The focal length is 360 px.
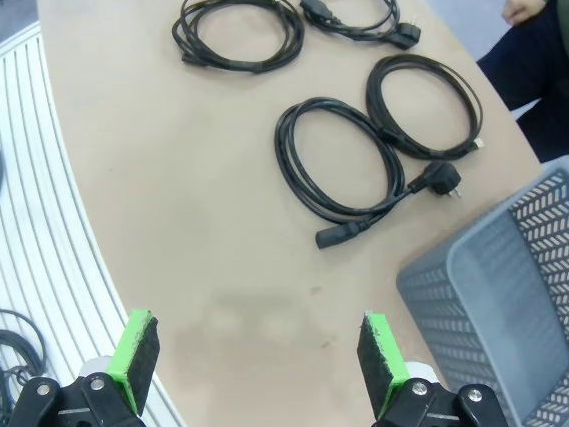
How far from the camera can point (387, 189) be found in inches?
16.48

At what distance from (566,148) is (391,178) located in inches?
25.86

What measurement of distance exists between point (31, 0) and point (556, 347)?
2.14m

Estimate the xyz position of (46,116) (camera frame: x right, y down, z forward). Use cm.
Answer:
(-43.3, -17.8, 54.8)

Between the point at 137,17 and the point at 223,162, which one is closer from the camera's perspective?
the point at 223,162

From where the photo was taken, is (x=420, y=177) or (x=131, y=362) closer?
(x=131, y=362)

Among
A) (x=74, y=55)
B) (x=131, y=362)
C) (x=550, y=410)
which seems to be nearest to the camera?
(x=131, y=362)

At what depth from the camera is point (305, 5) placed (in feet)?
1.44

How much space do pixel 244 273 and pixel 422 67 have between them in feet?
1.24

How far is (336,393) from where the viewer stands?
0.35 meters

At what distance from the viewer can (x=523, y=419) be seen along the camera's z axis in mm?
360

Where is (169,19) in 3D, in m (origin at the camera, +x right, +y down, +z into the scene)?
(-0.163, -0.275, 0.448)

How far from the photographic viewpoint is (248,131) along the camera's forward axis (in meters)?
0.42

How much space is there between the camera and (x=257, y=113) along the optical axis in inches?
16.72

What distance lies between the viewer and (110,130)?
1.305 feet

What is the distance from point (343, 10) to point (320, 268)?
0.38 m

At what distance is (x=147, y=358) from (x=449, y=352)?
0.33m

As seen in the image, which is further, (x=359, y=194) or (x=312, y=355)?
(x=359, y=194)

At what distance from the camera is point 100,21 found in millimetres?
438

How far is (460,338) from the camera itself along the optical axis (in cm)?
29.7

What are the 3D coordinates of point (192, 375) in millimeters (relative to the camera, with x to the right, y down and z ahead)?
(-95, 166, 342)

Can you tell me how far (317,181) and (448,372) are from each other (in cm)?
26.6

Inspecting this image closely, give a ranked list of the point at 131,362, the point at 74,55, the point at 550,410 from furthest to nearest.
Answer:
the point at 74,55 > the point at 550,410 > the point at 131,362
